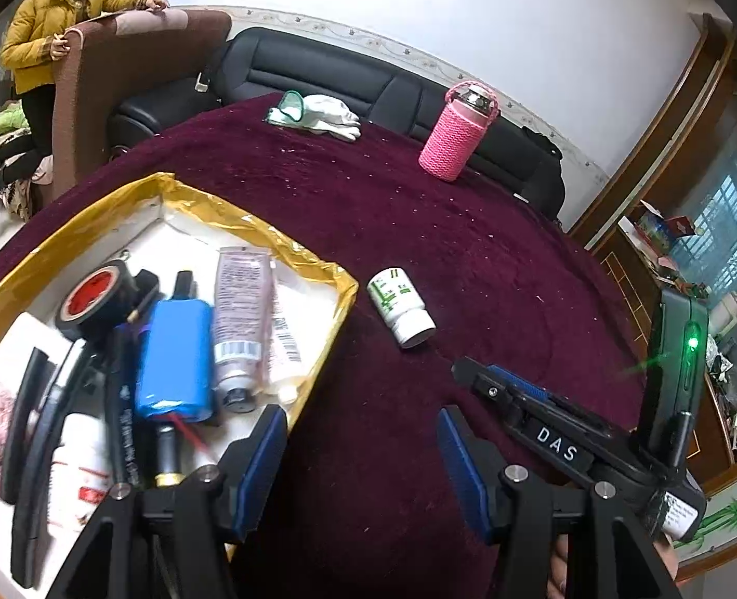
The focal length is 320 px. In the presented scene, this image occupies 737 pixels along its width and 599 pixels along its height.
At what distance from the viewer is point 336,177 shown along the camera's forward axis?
394 mm

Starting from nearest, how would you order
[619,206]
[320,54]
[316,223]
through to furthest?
[316,223], [320,54], [619,206]

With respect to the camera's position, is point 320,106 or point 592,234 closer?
point 320,106

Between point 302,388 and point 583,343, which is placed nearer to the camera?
point 302,388

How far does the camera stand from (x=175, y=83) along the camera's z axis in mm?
1023

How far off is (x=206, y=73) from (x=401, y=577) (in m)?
1.787

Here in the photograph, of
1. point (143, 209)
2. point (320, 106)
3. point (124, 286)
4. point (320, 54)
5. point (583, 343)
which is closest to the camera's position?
point (124, 286)

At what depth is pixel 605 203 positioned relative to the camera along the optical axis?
1332mm

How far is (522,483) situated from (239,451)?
3.17 inches

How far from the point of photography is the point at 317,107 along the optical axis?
45.8 centimetres

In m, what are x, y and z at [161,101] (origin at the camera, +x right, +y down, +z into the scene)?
(-0.818, -0.827, 0.908)

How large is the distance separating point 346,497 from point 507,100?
182.7 cm

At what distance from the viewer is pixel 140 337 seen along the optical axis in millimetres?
140

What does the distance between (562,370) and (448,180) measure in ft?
1.240

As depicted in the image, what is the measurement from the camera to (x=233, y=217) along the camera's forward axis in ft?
0.700

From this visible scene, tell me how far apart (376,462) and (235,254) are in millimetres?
161

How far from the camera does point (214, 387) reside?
133 mm

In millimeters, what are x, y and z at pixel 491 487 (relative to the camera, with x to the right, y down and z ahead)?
(32, 48, 68)

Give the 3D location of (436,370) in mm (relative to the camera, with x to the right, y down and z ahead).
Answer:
(54, 56, 247)

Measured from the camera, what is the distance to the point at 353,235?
12.64 inches

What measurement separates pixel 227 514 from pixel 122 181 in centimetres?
33.0

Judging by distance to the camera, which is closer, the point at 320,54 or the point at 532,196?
the point at 320,54

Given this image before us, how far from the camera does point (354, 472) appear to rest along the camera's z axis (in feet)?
0.554
